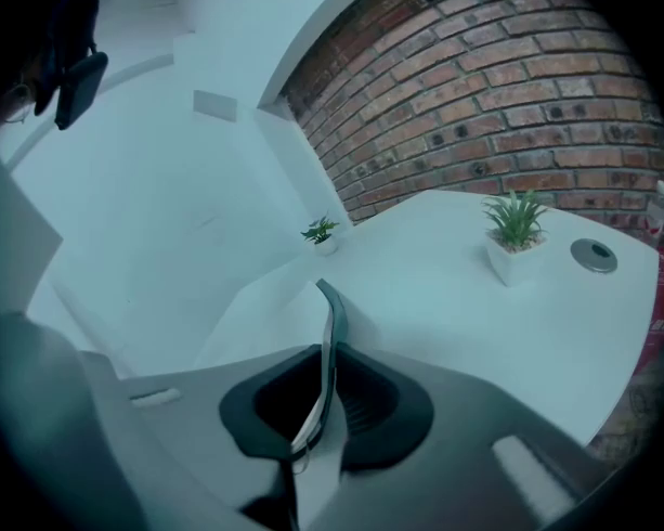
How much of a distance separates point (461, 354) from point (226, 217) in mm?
832

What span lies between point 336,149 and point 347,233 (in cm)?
42.7

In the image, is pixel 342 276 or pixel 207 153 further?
pixel 207 153

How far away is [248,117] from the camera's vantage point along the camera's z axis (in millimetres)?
533

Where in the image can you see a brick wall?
[503, 106]

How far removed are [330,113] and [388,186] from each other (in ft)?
1.284

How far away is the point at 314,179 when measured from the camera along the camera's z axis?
730 mm

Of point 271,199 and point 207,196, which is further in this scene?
point 271,199

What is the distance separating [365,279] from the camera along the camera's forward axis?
0.269m

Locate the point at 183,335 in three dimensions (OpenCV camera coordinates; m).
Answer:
(-0.629, 0.304, 0.525)

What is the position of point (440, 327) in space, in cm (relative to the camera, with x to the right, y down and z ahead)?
(10.6, 6.1, 13.9)

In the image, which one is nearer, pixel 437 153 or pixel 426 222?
pixel 426 222

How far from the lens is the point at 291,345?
20.1 cm

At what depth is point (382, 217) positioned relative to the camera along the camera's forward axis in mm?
481

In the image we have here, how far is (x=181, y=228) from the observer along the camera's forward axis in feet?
1.713

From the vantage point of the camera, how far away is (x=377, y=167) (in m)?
0.574

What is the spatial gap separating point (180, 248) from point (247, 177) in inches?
17.45

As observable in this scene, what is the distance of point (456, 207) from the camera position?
309 millimetres
